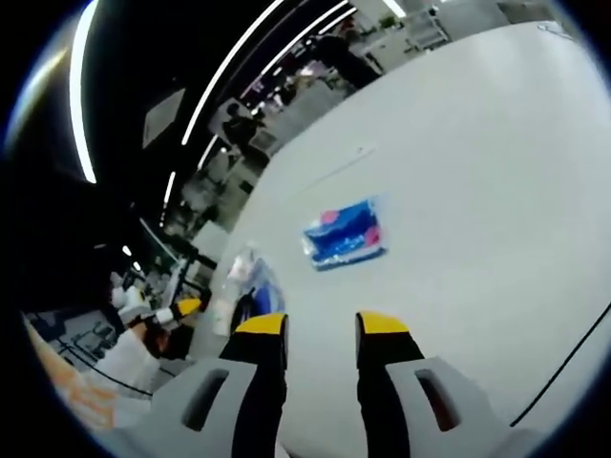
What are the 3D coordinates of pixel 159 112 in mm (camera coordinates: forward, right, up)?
(2040, -2408, 1703)

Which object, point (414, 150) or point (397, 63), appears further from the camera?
point (397, 63)

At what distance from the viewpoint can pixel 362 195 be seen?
35.0 centimetres

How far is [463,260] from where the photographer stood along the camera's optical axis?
16.5 cm

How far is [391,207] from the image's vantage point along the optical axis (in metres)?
0.282

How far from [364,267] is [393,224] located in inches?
2.79

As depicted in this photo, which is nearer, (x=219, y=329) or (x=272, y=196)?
(x=219, y=329)

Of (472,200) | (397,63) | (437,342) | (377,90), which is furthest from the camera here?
(397,63)

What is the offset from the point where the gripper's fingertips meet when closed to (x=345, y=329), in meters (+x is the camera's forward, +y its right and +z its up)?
(0.095, 0.024, -0.076)

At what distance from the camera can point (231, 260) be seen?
0.675 metres

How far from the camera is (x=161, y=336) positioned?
0.820 ft

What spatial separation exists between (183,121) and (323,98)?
4.140 meters

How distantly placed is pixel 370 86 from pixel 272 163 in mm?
664

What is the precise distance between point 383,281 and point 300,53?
139.03 inches

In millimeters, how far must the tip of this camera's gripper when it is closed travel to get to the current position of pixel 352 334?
117

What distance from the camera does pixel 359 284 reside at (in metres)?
0.248

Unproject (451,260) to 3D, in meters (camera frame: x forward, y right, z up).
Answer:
(0.176, 0.141, -0.039)

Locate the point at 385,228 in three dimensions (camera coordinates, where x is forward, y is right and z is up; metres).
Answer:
(0.271, 0.096, -0.008)

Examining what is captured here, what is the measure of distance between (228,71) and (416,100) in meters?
4.216

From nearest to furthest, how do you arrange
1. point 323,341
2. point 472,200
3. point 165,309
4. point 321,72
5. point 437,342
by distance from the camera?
point 437,342 → point 472,200 → point 323,341 → point 165,309 → point 321,72

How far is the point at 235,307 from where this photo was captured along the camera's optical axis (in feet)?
1.279

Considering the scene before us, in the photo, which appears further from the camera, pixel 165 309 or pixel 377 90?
pixel 377 90

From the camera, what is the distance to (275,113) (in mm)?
2859

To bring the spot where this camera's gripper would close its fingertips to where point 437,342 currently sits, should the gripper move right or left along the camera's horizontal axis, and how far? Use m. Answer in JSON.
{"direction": "right", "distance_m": 0.101}

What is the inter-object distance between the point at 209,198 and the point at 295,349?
4.943m

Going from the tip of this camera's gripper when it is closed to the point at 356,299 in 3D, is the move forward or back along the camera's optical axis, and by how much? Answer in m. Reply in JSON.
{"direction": "forward", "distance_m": 0.111}

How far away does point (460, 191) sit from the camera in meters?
0.206
